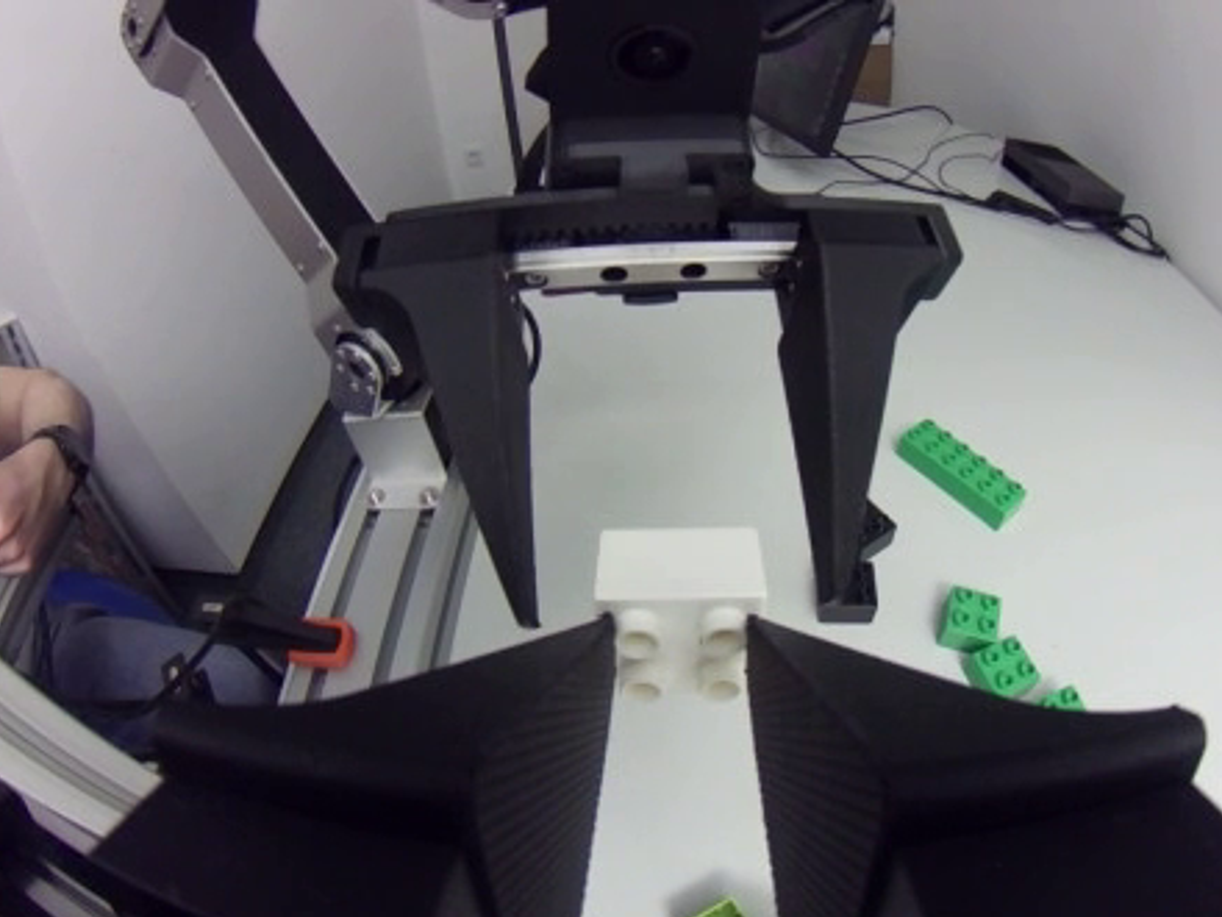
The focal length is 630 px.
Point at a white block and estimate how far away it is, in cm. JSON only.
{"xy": [679, 573], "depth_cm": 11.6}
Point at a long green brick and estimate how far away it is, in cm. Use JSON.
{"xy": [931, 448], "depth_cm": 41.7}
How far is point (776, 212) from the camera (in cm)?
14.1
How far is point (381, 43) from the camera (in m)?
1.761
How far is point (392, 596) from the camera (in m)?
0.323
